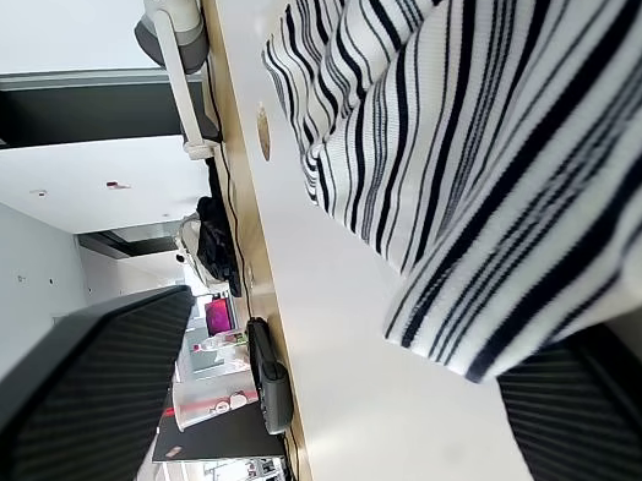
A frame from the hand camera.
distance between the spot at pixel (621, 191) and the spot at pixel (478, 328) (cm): 3.3
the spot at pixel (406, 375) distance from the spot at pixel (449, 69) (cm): 11.1
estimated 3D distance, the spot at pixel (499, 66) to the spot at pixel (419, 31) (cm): 2.3
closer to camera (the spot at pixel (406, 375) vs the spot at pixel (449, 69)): spot at pixel (449, 69)
